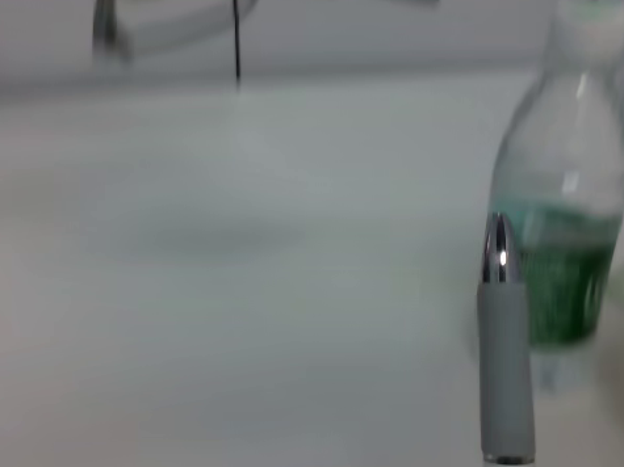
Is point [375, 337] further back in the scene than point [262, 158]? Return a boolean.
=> false
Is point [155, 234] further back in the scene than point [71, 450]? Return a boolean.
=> true
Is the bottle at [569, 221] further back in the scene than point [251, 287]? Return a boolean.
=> false
